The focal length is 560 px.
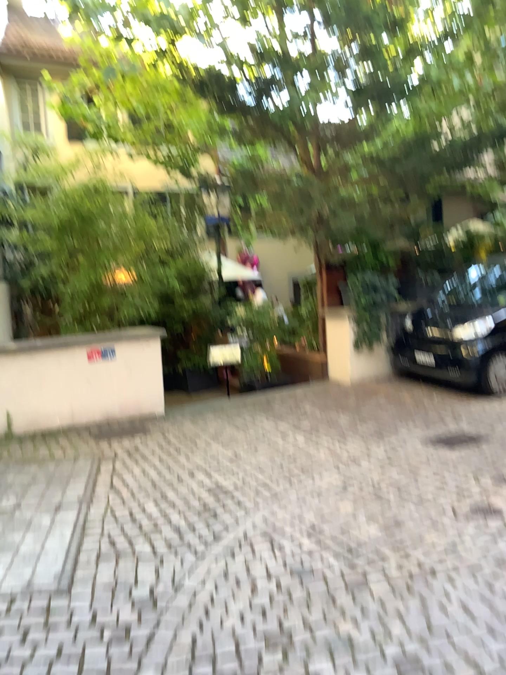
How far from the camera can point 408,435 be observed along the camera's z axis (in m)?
4.72

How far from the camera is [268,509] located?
349 centimetres

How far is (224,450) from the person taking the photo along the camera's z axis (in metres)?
4.58

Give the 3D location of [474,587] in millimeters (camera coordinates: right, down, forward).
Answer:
(1026, 1189, 2596)

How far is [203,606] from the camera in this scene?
2.50 m

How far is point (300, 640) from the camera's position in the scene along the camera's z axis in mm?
2189

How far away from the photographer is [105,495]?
147 inches

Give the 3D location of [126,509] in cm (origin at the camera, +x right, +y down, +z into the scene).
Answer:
(-79, 113, 356)

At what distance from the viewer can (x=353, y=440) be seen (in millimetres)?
4691

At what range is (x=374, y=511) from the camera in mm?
3391

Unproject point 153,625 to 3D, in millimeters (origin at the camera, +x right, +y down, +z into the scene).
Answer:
(-417, 1240, 2369)

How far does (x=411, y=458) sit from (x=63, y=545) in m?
2.47

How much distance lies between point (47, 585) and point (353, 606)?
144 cm

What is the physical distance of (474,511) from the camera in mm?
3375

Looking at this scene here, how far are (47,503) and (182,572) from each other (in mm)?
1299
